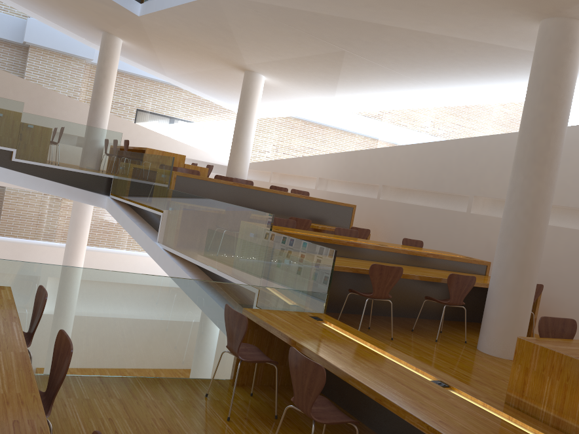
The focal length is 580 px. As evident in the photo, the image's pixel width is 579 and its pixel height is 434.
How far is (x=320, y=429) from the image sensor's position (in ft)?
13.0

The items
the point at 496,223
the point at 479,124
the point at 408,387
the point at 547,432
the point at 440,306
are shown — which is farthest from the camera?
the point at 479,124

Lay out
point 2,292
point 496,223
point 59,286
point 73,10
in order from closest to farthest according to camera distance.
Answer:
point 2,292 < point 59,286 < point 496,223 < point 73,10

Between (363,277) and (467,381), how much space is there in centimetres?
210

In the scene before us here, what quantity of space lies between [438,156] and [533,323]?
354cm

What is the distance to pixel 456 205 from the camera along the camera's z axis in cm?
907

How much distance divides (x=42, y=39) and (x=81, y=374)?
1176cm

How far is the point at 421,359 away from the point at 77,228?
9.62m

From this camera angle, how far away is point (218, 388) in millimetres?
4404

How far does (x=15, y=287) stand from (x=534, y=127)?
4616 mm

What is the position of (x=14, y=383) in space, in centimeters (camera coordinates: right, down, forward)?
(-108, 66, 232)

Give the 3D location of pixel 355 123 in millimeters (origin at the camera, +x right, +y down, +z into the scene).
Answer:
(1335, -1880, 11617)

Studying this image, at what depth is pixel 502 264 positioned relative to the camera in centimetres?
554

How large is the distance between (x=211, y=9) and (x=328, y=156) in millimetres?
4623

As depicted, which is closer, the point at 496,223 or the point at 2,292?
the point at 2,292

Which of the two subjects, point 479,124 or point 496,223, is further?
point 479,124

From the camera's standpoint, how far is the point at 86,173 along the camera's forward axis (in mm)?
10059

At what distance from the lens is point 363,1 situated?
632 cm

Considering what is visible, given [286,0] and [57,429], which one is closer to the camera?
[57,429]

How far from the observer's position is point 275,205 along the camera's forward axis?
9.00m

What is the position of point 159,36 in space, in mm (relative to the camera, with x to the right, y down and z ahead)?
(-2478, -3449, 11114)

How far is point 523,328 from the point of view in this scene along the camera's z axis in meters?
5.49

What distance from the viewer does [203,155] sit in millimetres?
15696
